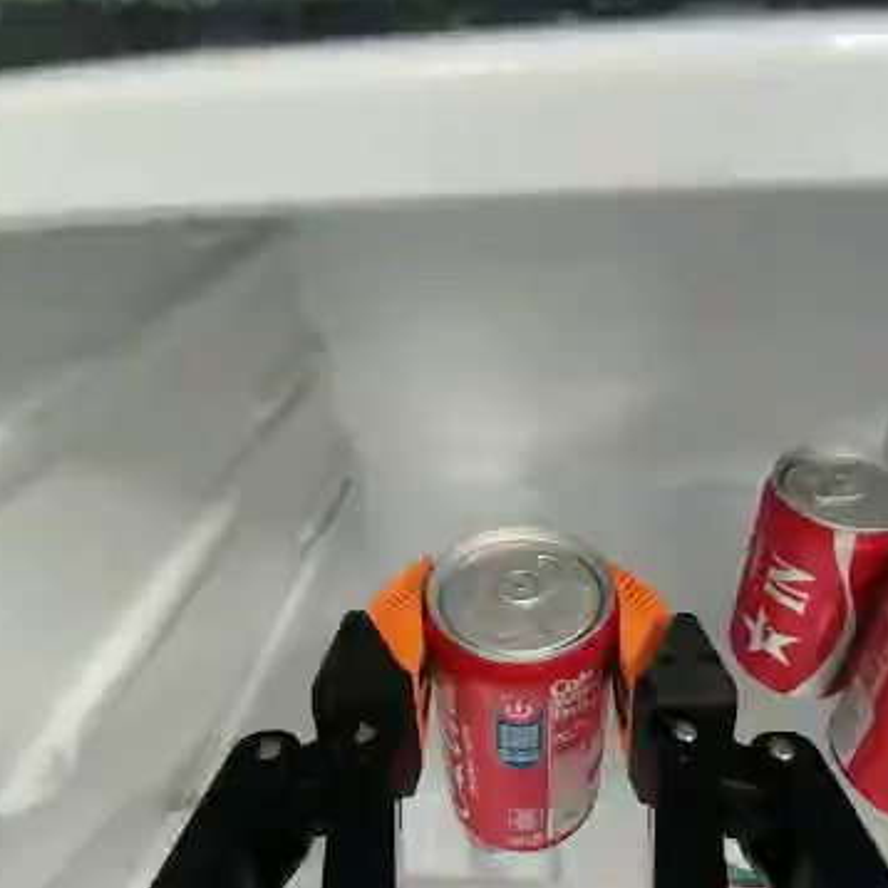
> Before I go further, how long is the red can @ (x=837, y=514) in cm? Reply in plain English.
About 10.5 centimeters.
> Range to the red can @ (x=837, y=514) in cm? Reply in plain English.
The camera is 21.3 centimeters from the red can @ (x=837, y=514).
